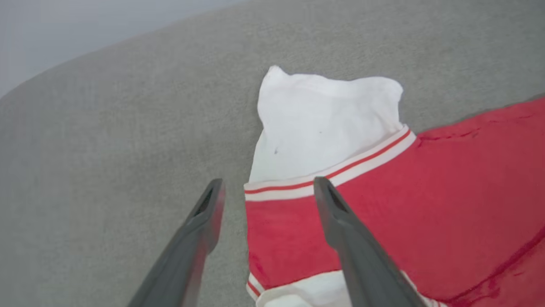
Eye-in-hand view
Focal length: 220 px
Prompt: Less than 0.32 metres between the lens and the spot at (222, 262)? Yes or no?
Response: Yes

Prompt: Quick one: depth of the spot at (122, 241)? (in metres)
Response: 0.226 metres

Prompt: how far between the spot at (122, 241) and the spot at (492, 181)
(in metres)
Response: 0.389 metres

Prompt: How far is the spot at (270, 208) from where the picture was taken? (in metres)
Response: 0.221 metres

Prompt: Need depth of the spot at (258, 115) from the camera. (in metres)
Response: 0.247 metres

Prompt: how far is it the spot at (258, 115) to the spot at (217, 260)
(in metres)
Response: 0.155 metres

